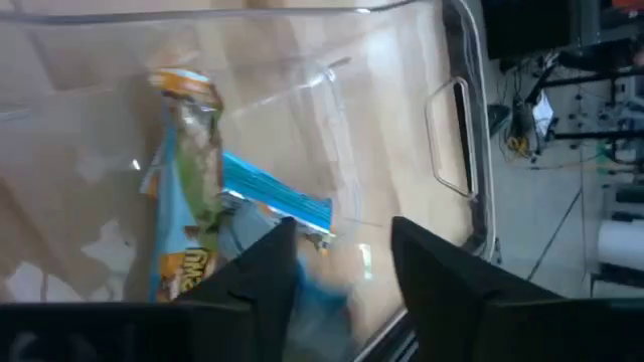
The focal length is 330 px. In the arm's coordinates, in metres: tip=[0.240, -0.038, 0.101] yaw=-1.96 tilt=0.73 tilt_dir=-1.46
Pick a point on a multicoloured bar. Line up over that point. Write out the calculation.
Multicoloured bar: at (186, 191)
Where the gripper would land: (237, 207)
Error right in the picture ≈ -0.028 m
Error up in the picture ≈ 0.011 m
Picture right, in the arm's axes = (cos(yaw), sin(yaw)) = (cos(-1.96), sin(-1.96)) = (-0.379, -0.925)
Picture up, in the arm's axes = (-sin(yaw), cos(yaw)) = (0.925, -0.379)
Move = error right · picture right + error up · picture up = -0.028 · (-0.379, -0.925) + 0.011 · (0.925, -0.379) = (0.021, 0.022) m
Target = tip + move = (0.240, -0.038) + (0.021, 0.022) = (0.261, -0.016) m
Length of the move = √(0.021² + 0.022²) = 0.030 m
Lined up before moving (within 0.02 m)? 0.030 ≥ 0.02, so no
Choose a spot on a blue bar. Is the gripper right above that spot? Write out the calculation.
Blue bar: at (277, 201)
Where the gripper would land: (237, 207)
Error right in the picture ≈ 0.027 m
Error up in the picture ≈ 0.001 m
Picture right, in the arm's axes = (cos(yaw), sin(yaw)) = (cos(-1.96), sin(-1.96)) = (-0.379, -0.925)
Picture up, in the arm's axes = (-sin(yaw), cos(yaw)) = (0.925, -0.379)
Move = error right · picture right + error up · picture up = 0.027 · (-0.379, -0.925) + 0.001 · (0.925, -0.379) = (-0.009, -0.025) m
Target = tip + move = (0.240, -0.038) + (-0.009, -0.025) = (0.231, -0.063) m
Length of the move = √((-0.009)² + (-0.025)²) = 0.027 m
Lined up (within 0.02 m)? 0.027 ≥ 0.02, so no
